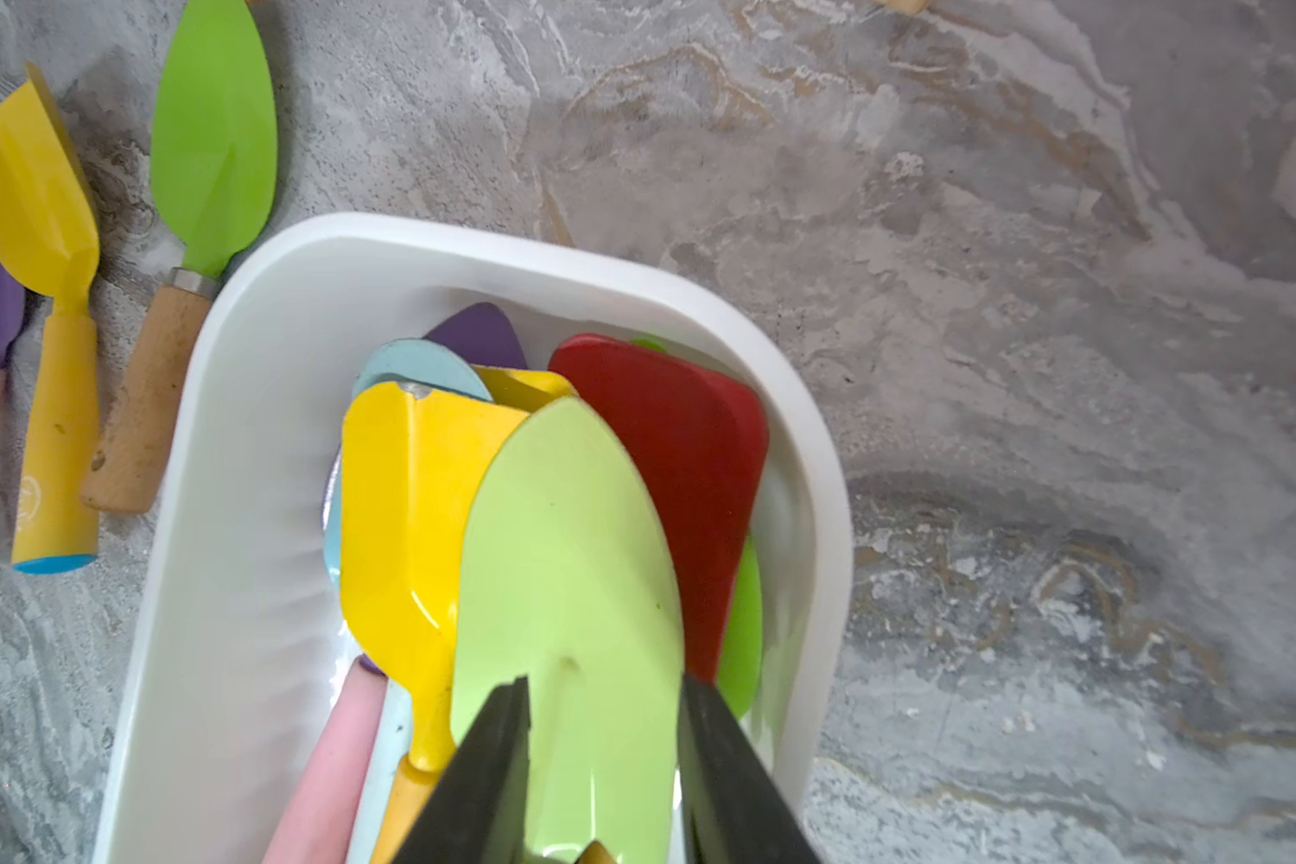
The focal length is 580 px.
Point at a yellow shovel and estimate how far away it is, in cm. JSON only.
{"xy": [11, 148], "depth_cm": 26.2}
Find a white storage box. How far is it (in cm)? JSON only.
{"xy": [241, 638], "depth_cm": 17.1}
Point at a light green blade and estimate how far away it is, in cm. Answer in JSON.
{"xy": [569, 613], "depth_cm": 13.1}
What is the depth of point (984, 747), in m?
0.146
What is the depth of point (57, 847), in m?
0.263
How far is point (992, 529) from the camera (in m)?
0.147
